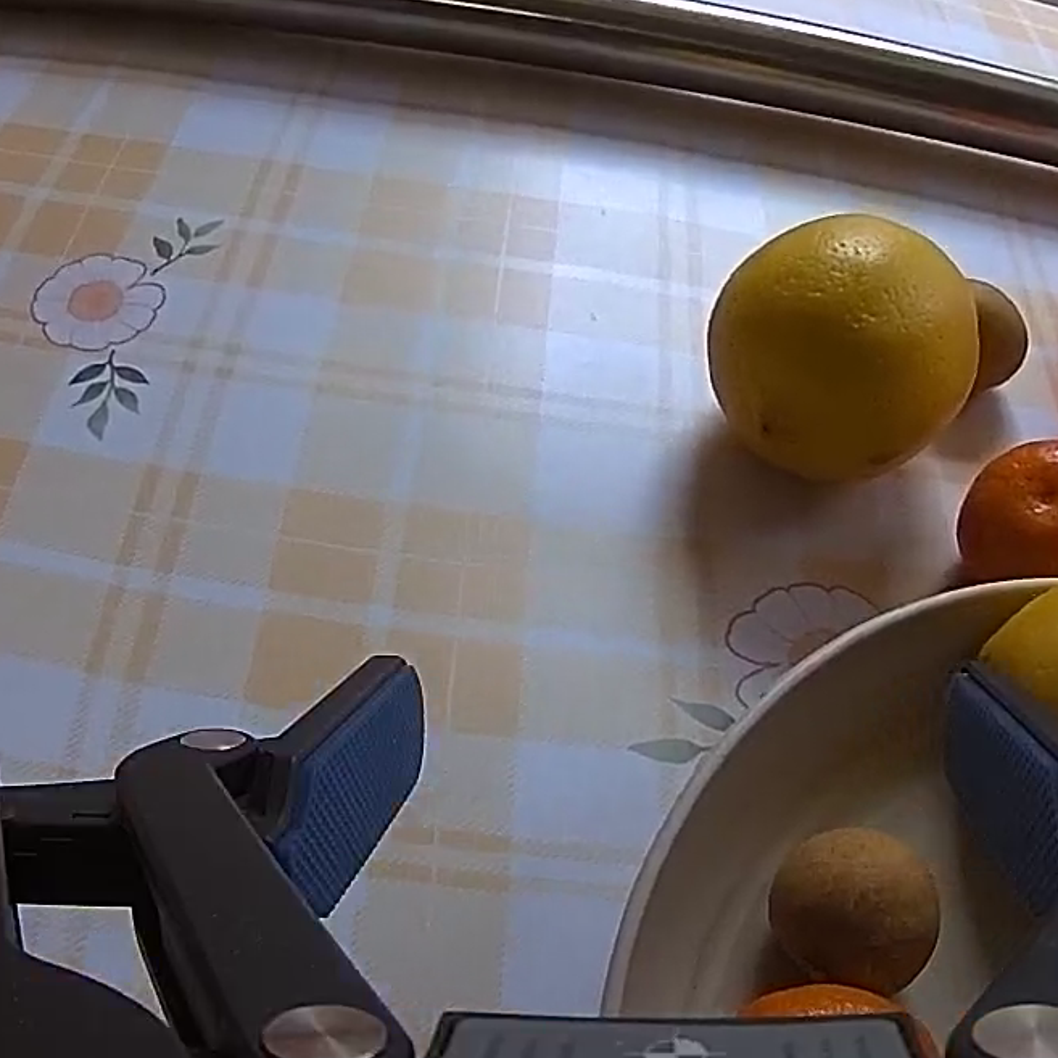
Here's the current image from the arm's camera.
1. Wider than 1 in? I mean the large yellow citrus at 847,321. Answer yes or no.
Yes.
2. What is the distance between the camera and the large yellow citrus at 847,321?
9.2 in.
